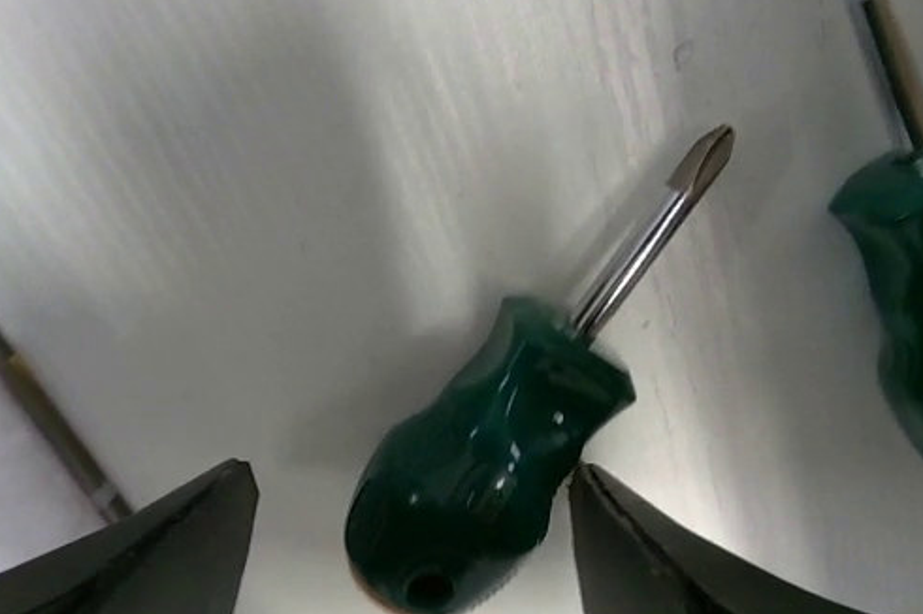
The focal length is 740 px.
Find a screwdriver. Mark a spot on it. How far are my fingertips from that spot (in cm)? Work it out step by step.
Where the fingertips would meet: at (412, 474), depth ≈ 14.9 cm
Screwdriver: at (462, 483), depth ≈ 12.2 cm
Ahead = object depth − fingertip depth = 12.2 − 14.9 = -2.7 cm
Right of the fingertips ≈ 0.9 cm
Down from the fingertips ≈ -0.1 cm
Total distance = √(ahead² + right² + down²) = √((-2.7)² + 0.9² + (-0.1)²) = 2.8 cm
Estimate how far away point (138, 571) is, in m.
0.092
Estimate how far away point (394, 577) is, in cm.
12.8
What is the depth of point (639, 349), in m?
0.135
